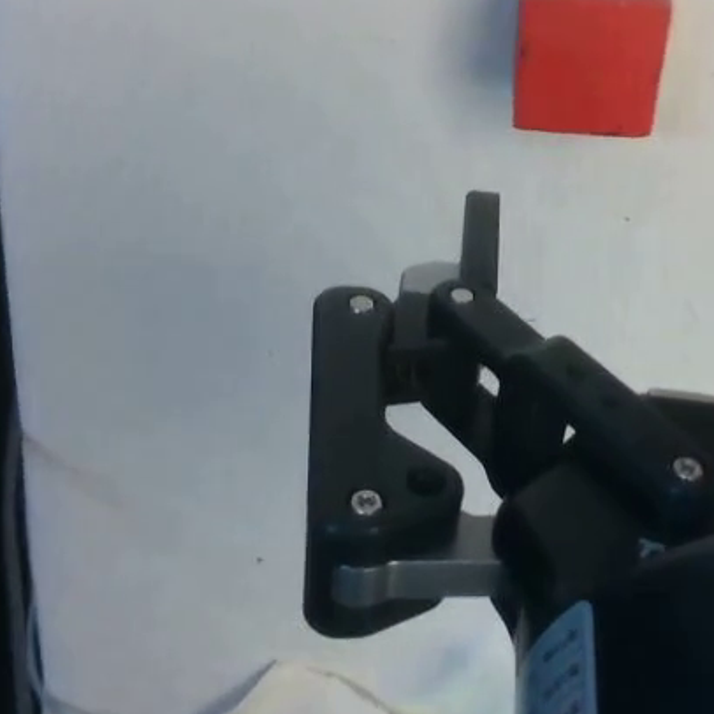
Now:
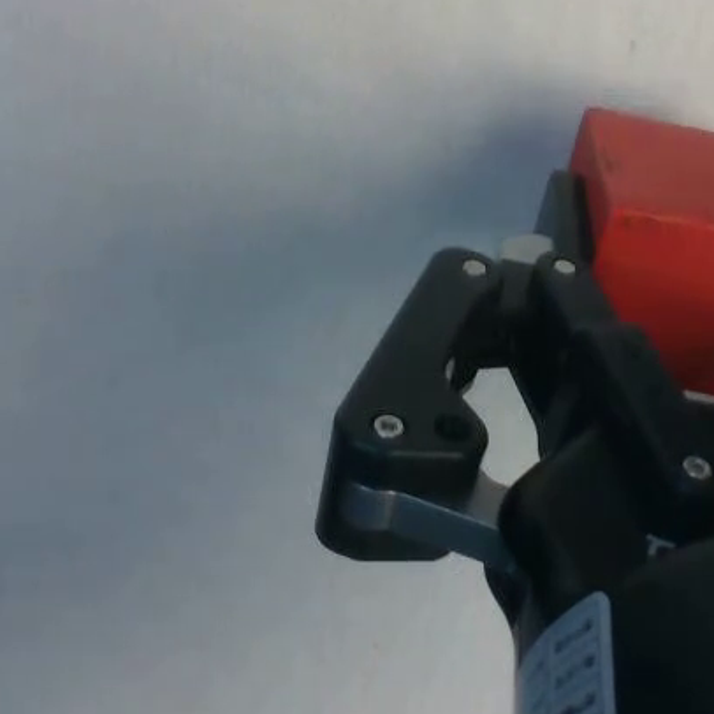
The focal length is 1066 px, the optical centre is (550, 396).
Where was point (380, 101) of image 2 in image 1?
out of view
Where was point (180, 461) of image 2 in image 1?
[295, 247]
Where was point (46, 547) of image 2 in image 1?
[194, 318]
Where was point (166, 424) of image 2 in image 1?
[285, 214]
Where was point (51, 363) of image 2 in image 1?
[204, 157]
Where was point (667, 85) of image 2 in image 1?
out of view
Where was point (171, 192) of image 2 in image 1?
[295, 17]
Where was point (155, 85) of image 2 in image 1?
out of view
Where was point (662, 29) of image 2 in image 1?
out of view
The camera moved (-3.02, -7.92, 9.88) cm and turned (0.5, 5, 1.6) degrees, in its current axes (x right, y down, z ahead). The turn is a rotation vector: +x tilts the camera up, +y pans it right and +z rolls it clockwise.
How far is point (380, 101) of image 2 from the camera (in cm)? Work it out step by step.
In image 1: out of view, so can't triangulate
Depth by eye ~ 28.5 cm
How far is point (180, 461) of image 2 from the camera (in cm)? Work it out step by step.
In image 1: (295, 247)
Lens distortion: small
Corrected for the turn = (295, 247) rotated by (-0.5, -5, -1.6) degrees = (191, 261)
Disparity in y = 261 - 461 = -200 px
Pixels from centre = 261 - 396 = -135 px
Depth = (focal length * move down - pixels from centre * move ahead) / disparity = (1066 * (-7.92) - (-135) * 9.88) / (-200) = (-8442.72 - (-1333.8)) / (-200) = -7108.92 / (-200) = 35.5 cm
